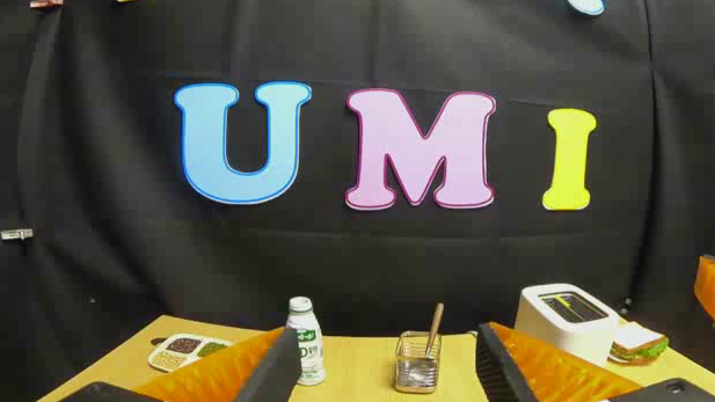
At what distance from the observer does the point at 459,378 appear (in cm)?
60.5

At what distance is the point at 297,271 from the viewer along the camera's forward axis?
2.851 ft

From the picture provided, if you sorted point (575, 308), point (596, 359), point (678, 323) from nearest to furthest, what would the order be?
point (596, 359), point (575, 308), point (678, 323)

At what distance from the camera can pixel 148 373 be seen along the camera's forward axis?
559 millimetres

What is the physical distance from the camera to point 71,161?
0.764 metres

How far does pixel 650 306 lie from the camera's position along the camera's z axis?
765mm

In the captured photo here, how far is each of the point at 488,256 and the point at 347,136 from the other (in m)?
0.475

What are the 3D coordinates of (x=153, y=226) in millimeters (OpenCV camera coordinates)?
(-501, 83, 814)

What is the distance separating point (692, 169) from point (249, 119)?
3.855 ft

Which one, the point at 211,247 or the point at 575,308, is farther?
the point at 211,247

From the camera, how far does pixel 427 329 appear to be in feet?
2.913

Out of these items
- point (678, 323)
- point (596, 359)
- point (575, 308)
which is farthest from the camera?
point (678, 323)

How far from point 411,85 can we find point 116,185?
78.3 cm

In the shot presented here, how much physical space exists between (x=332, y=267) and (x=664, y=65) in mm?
1149

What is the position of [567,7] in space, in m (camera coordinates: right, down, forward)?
(0.581, -0.600, 0.777)

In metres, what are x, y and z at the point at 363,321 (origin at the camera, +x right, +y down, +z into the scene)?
(0.010, 0.345, 0.889)

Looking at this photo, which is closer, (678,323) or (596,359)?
(596,359)

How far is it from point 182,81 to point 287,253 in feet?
1.777

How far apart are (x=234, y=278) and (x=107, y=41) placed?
0.813m

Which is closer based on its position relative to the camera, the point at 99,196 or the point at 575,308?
the point at 575,308

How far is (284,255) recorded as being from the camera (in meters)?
0.863

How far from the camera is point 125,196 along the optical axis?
79.5cm

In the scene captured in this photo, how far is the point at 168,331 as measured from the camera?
74.3 cm
